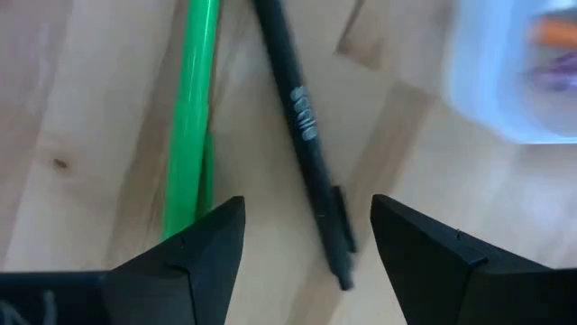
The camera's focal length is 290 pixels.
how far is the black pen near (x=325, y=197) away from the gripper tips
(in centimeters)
roughly 0.8cm
